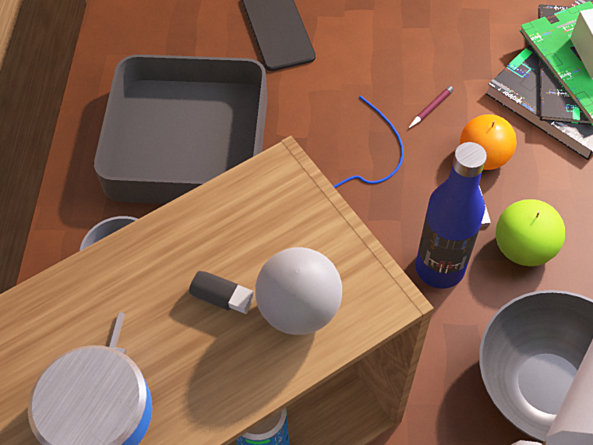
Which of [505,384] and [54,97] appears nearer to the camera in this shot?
[505,384]

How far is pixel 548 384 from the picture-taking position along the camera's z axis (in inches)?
36.88

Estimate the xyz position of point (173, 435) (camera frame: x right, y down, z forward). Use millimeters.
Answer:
(-91, 157, 624)

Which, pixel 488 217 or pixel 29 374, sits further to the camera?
pixel 488 217

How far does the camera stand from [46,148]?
5.663ft

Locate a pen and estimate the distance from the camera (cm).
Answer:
(432, 105), 113.5 cm

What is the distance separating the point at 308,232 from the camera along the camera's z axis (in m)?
0.711

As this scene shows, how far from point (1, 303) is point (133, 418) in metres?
0.168

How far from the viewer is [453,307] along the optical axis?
991 mm

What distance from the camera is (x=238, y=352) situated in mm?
657

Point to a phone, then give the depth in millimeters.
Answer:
(278, 28), 1213 millimeters

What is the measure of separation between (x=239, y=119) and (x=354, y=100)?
0.159 meters

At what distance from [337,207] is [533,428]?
0.361 metres

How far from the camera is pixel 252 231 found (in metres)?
0.713

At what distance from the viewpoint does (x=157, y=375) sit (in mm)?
649

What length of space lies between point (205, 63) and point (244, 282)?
527 mm

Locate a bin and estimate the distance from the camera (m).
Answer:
[178, 124], 1.134 m

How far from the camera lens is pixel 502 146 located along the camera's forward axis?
1042mm

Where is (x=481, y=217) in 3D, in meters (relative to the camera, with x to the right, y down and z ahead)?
(0.194, -0.006, 0.889)

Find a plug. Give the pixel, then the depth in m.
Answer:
(220,292), 0.664 m

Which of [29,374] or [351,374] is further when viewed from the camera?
[351,374]
